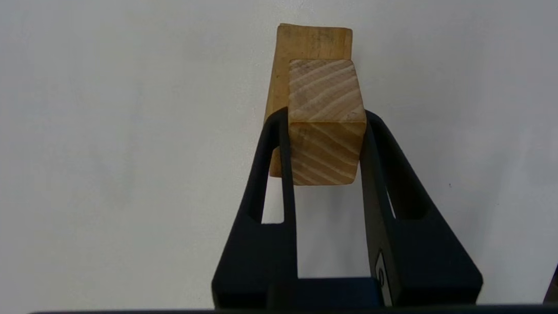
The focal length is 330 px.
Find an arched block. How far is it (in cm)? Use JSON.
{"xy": [327, 118], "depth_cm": 10.5}
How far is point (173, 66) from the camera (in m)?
0.171
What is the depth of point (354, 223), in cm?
17.1
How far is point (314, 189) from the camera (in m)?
0.170
